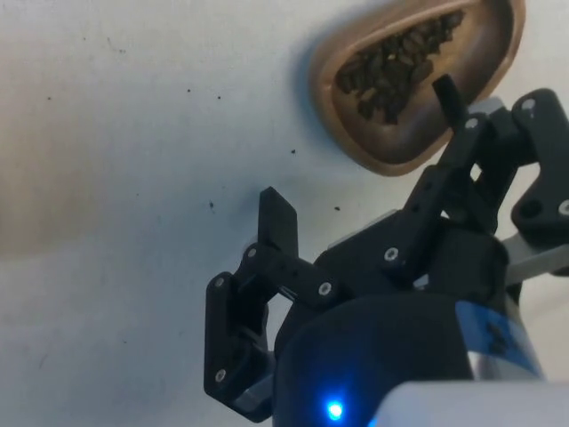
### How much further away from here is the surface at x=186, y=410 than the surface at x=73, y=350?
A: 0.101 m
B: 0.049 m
B

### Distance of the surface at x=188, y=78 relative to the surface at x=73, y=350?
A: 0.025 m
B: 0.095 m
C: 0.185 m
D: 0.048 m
C

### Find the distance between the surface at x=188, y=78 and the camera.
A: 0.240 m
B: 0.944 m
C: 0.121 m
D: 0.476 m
A

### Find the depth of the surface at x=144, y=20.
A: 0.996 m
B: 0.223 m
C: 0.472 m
B

